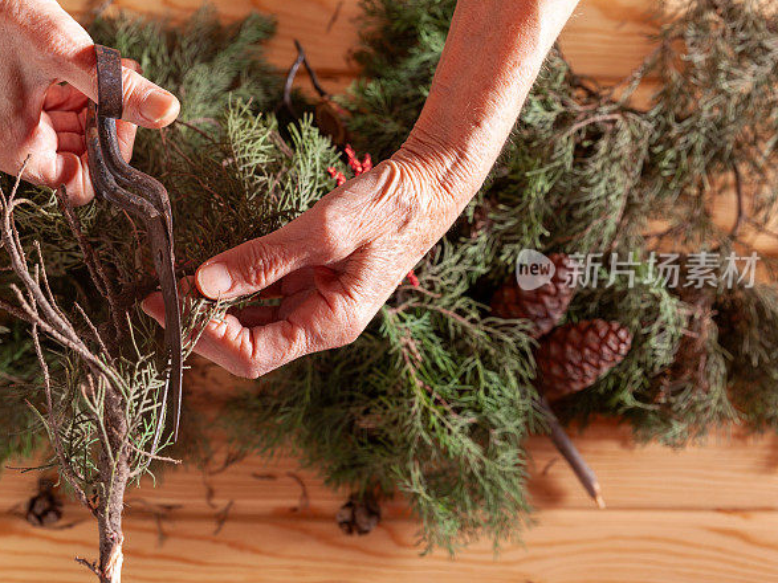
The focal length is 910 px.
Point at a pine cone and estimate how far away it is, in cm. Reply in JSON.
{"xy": [579, 355], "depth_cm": 45.2}
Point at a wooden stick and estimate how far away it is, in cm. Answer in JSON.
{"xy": [571, 453], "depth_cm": 49.8}
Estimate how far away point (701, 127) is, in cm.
46.3
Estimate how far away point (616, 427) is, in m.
0.529
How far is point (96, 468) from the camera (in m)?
0.299
